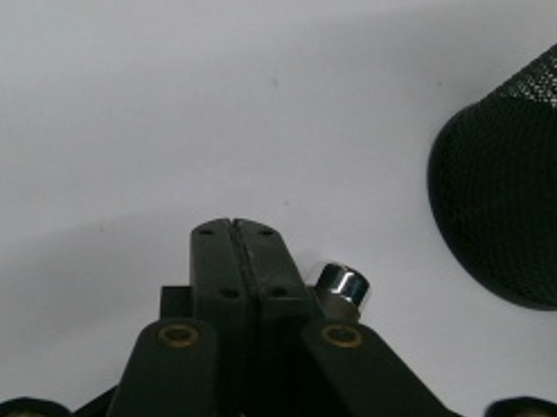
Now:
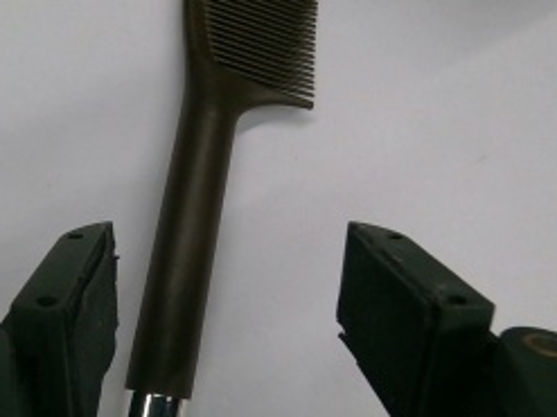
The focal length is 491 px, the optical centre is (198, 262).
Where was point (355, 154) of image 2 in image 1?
out of view
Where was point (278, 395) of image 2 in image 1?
out of view
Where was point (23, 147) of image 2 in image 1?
out of view
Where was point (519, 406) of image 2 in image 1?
on the gripper
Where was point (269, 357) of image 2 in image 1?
out of view
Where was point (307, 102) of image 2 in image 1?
out of view
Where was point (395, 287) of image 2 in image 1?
on the gripper
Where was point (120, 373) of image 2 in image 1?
out of view
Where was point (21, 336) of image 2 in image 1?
on the gripper
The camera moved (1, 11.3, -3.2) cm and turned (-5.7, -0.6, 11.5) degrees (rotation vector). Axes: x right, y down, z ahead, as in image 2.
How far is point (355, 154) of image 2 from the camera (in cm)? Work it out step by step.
In image 1: out of view, so can't triangulate
Estimated depth ≈ 17.8 cm
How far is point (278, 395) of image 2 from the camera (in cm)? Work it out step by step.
In image 1: out of view, so can't triangulate
Estimated depth ≈ 15.7 cm
